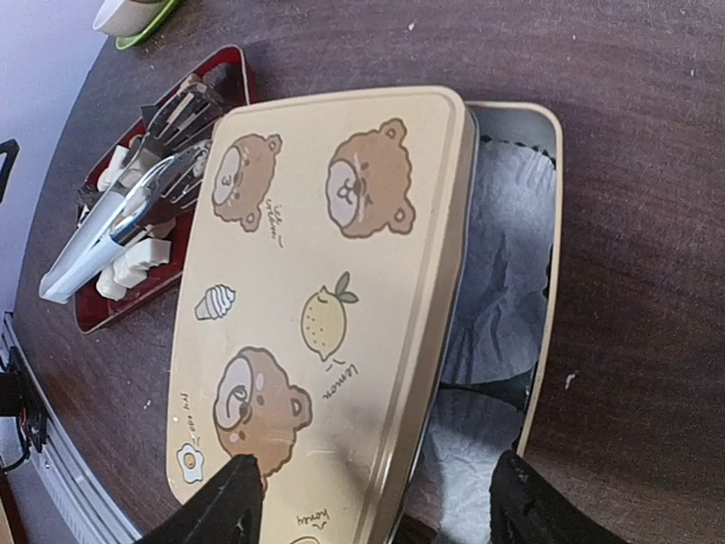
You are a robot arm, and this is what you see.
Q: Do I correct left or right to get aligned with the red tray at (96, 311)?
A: Left.
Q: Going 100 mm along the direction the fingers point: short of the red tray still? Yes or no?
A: Yes.
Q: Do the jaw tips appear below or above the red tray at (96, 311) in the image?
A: Below.
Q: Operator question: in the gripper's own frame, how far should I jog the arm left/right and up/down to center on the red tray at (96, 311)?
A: 247 mm left, 62 mm down.
